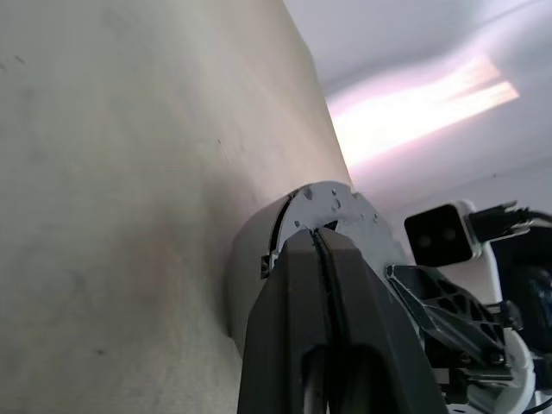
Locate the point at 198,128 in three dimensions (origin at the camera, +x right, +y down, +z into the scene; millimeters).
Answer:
(-41, -42, 179)

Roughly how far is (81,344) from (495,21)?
3.197ft

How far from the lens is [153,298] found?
10.7 centimetres

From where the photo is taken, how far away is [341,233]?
13.9 cm

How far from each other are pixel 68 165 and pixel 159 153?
1.71 inches

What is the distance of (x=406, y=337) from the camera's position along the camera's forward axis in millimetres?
61

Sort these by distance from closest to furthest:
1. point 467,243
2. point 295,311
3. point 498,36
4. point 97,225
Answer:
point 295,311
point 97,225
point 467,243
point 498,36

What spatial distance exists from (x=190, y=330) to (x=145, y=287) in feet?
0.07

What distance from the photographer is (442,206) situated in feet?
0.73

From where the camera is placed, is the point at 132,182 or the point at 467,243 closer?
the point at 132,182

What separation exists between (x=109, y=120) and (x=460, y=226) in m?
0.20

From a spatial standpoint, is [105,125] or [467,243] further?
[467,243]

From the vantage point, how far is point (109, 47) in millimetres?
134

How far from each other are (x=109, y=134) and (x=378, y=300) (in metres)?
0.10

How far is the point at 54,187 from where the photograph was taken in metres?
0.09

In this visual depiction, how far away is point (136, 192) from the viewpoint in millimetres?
119

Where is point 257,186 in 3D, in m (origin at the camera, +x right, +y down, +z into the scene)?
(-0.013, -0.014, 0.222)

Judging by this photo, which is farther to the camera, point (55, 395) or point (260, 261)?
point (260, 261)

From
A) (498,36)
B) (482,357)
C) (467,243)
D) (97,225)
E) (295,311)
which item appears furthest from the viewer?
(498,36)

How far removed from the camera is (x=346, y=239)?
0.275 feet

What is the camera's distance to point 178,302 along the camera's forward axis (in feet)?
0.38

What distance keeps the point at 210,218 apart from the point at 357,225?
0.06m

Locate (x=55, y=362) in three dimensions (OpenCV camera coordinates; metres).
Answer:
(-0.051, 0.036, 0.078)
